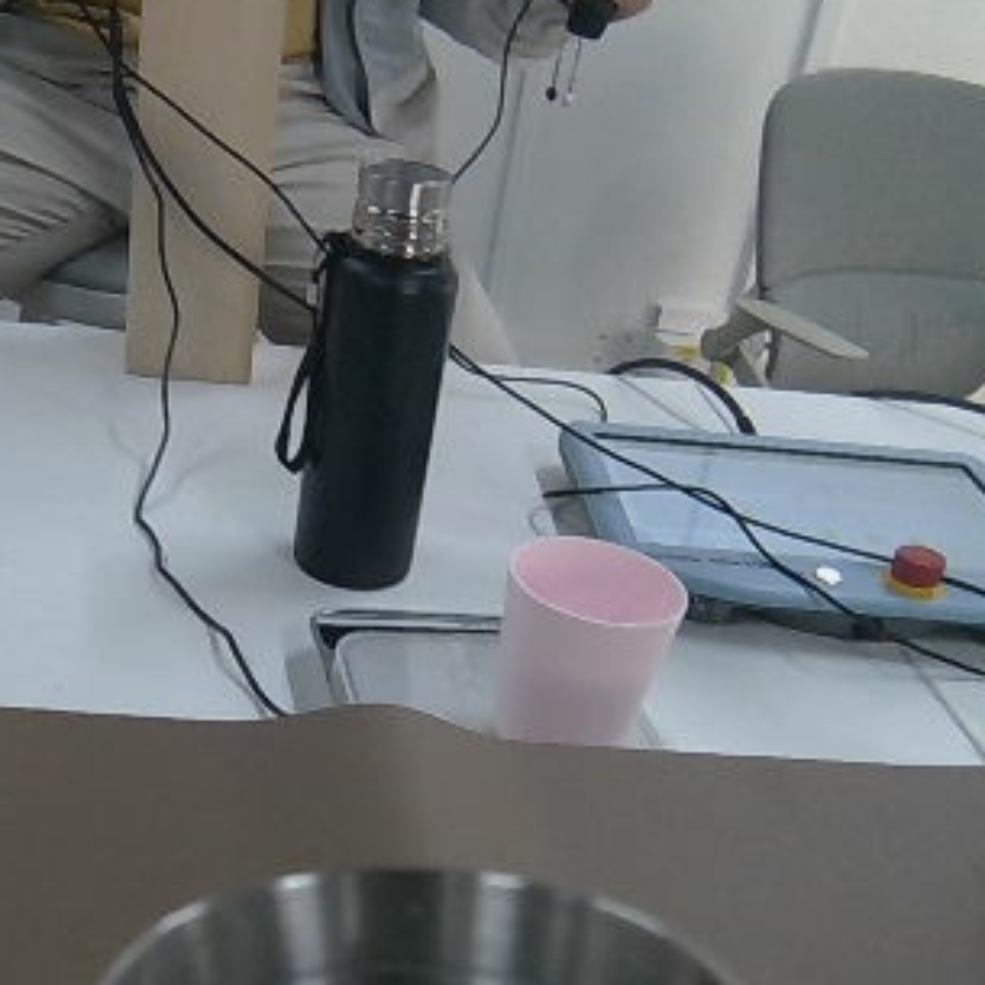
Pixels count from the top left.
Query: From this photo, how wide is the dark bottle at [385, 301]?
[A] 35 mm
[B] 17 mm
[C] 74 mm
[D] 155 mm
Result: [C] 74 mm
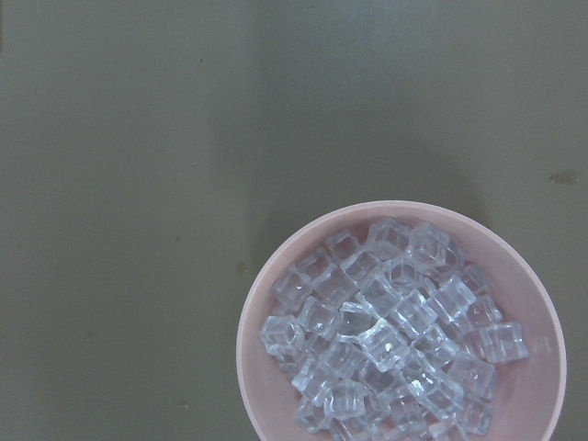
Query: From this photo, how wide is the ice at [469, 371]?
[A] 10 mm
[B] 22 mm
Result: [B] 22 mm
